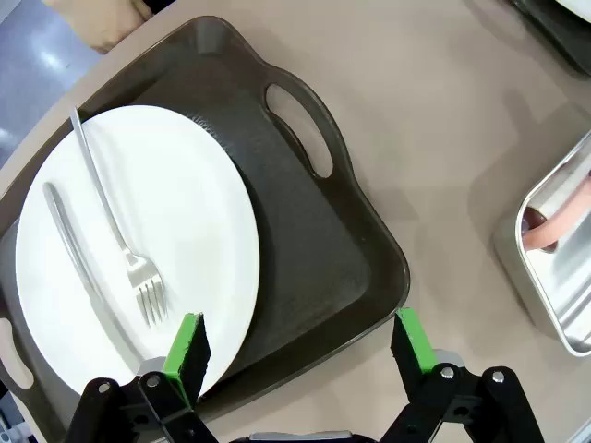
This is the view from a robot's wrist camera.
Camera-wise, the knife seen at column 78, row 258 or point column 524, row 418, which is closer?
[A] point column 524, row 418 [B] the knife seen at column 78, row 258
A
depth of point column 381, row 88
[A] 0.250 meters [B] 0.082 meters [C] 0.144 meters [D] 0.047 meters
A
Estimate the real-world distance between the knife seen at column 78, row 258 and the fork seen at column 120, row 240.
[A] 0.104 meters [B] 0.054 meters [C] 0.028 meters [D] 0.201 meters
B
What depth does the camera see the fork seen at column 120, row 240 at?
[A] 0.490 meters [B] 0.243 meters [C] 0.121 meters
B
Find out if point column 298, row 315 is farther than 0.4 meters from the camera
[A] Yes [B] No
B
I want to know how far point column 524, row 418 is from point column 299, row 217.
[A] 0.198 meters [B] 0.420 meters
A
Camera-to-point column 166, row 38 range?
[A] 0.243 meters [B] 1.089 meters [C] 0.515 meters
A
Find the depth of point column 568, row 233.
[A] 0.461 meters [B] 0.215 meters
B
